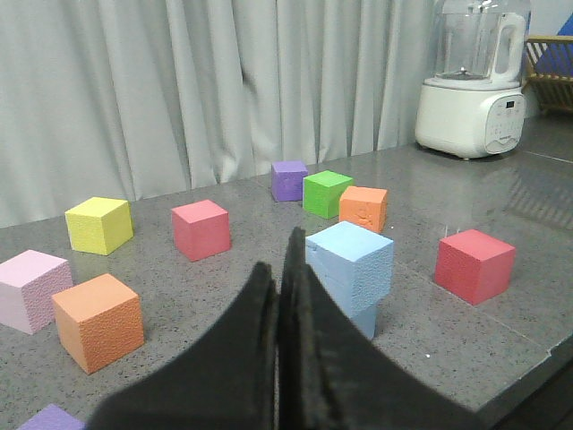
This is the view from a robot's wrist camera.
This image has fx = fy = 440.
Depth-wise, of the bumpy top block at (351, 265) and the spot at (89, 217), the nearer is the bumpy top block at (351, 265).
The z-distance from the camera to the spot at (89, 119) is 72 cm.
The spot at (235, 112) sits 86 cm from the camera.
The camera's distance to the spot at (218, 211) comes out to 61 cm.
